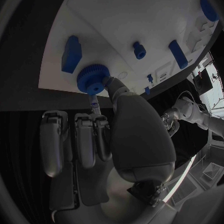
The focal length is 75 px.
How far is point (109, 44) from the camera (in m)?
0.082
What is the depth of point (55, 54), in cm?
6.2
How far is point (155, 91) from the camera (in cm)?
48.2
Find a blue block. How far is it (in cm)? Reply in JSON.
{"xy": [71, 54], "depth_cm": 4.9}
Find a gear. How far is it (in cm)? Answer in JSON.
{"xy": [92, 79], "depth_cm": 11.0}
